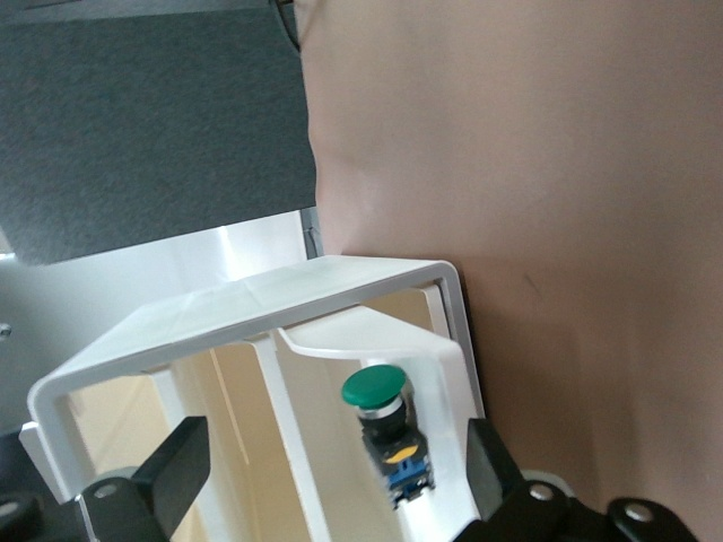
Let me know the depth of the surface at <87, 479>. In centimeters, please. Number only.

26.7

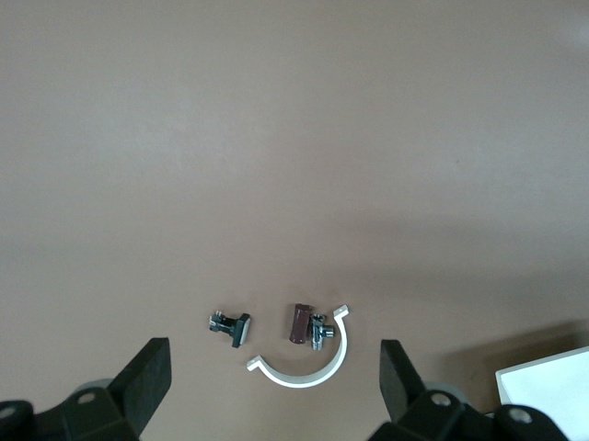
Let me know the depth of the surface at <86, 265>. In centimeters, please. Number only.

59.7

